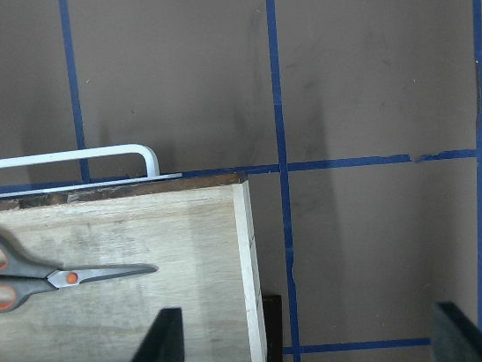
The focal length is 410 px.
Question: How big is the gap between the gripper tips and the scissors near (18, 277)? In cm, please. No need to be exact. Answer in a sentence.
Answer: From the fingertips, the distance to the scissors near (18, 277) comes to 36 centimetres.

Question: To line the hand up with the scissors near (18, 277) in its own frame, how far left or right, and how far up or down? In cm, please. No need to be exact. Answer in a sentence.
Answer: The sideways and vertical offset from the gripper's axis to the scissors near (18, 277) is 26 centimetres to the left and 8 centimetres down.

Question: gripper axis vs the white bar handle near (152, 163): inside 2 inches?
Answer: No.

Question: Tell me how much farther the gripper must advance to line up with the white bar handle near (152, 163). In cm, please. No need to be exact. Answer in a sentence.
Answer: The forward distance from the fingertips along the gripper's axis to the white bar handle near (152, 163) is 21 centimetres.

